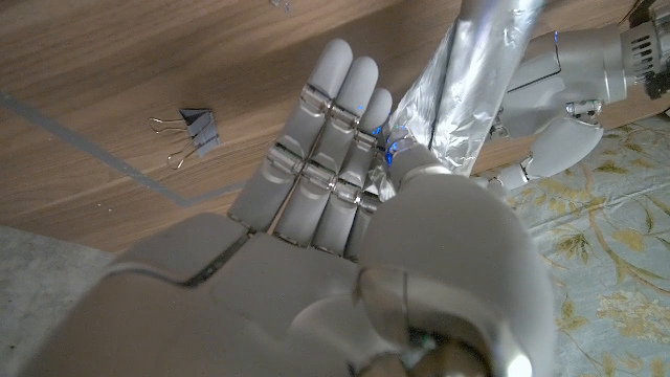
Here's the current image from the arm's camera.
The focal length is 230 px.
**For my depth test, please say which of point (141,154) and point (142,229) is the farther object. Use a full sentence.**
Comparing how far point (141,154) and point (142,229) are from the camera, the farther is point (142,229).

**Depth to point (247,152), please. Answer in inches. Tell me briefly.**
The depth at point (247,152) is 13.6 inches.

**Distance from camera to point (250,107): does it exceed 20 inches?**
no

**So how far away from us is point (196,63) in this picture? Answer in inches. Use a full sentence.**
The distance from the camera to point (196,63) comes out to 9.1 inches.

**Is point (546,69) nearer the camera than point (430,45), or is it the reverse? Use a full sentence.**
Looking at point (546,69) and point (430,45), the camera sits closer to point (546,69).

